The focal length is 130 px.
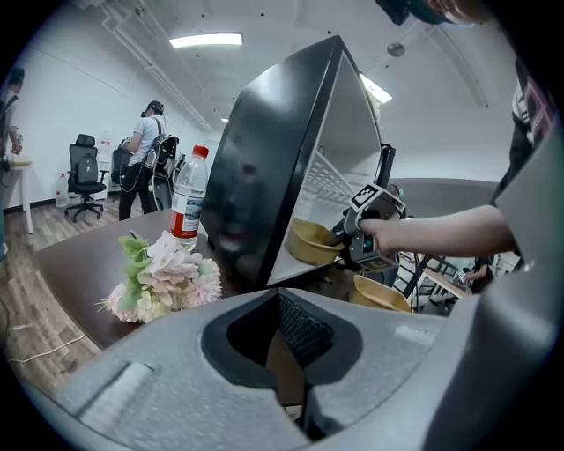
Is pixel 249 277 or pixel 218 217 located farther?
pixel 218 217

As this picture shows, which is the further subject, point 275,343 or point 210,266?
point 210,266

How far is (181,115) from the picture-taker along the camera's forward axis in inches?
112.90

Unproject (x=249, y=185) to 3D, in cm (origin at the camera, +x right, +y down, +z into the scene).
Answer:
(-4.6, -5.9, 19.9)

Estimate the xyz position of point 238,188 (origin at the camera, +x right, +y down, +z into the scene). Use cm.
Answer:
(-7.3, -6.3, 22.5)

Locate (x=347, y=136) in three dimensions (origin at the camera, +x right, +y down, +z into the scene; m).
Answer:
(0.229, -0.296, 0.373)

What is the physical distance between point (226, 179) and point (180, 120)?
16.504 ft

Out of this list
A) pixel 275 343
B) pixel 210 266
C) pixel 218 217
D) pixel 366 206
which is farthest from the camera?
pixel 218 217

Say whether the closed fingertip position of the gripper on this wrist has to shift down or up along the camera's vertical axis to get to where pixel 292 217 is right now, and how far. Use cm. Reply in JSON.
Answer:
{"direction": "up", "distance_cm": 6.2}

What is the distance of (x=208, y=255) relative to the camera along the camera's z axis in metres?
0.280

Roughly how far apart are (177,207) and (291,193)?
22.1cm

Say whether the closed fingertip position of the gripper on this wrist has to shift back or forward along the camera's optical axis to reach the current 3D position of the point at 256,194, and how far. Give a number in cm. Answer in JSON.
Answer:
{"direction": "forward", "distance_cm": 7.6}

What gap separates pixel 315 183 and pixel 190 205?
41.3 centimetres

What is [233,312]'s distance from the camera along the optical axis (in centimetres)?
6.9

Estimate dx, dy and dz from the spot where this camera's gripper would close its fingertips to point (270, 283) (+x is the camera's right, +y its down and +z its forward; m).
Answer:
(-0.021, 0.038, 0.082)

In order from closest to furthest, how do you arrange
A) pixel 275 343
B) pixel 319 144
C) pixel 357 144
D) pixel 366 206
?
pixel 275 343, pixel 366 206, pixel 357 144, pixel 319 144

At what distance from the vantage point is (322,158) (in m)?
0.219

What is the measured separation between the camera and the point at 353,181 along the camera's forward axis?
448 millimetres

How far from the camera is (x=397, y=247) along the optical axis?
180mm

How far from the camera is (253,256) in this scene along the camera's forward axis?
179mm

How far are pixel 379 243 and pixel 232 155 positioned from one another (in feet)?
1.105

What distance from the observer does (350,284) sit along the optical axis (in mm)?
367

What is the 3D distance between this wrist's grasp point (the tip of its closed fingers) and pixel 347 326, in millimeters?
63

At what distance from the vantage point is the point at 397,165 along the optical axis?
6.939 feet

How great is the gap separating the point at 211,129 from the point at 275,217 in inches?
207.31

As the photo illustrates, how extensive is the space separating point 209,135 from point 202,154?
503.9 centimetres

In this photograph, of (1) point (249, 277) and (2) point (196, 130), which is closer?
(1) point (249, 277)
